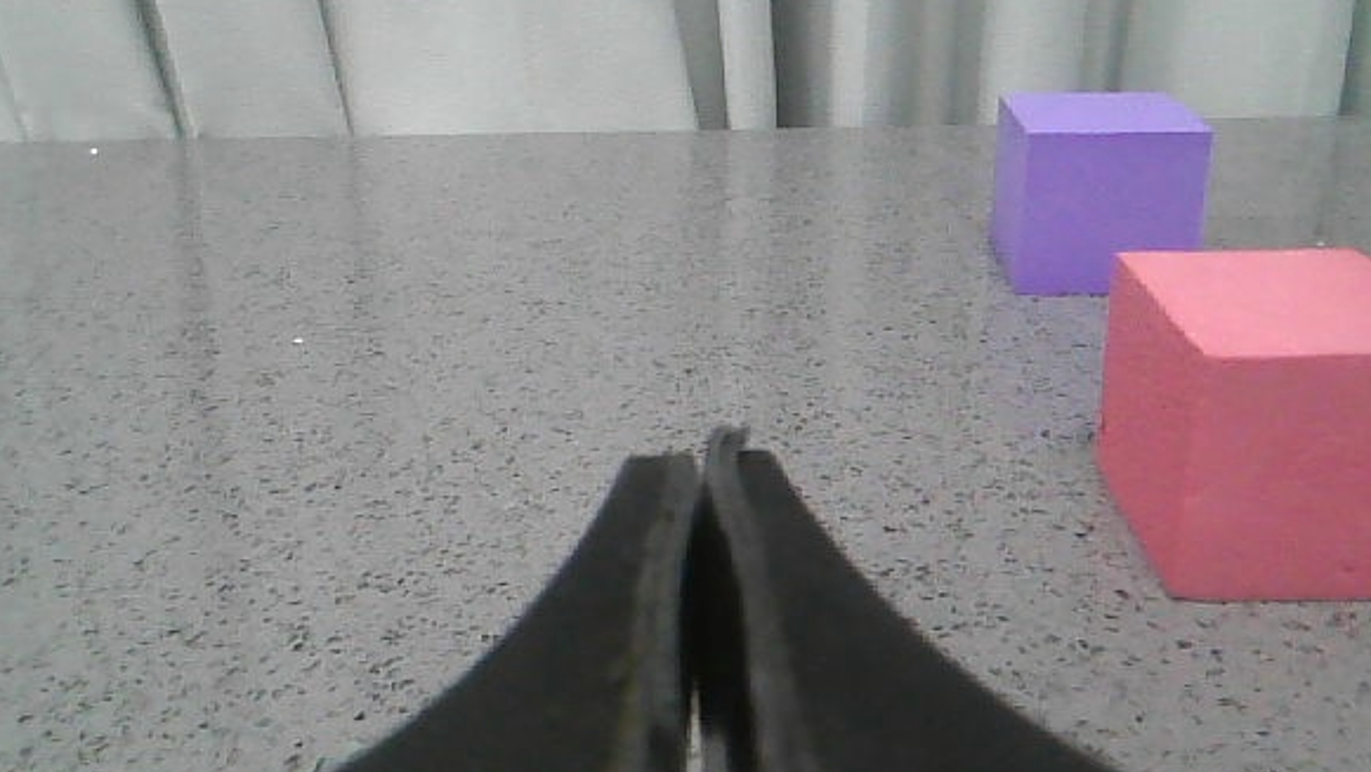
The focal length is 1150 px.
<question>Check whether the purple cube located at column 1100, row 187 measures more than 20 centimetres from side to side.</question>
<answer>no</answer>
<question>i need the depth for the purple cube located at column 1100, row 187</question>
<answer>39.9 centimetres</answer>
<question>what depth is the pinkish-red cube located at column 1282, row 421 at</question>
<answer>23.7 centimetres</answer>
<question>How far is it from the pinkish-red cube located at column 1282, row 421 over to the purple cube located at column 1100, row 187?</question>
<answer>17.3 centimetres</answer>
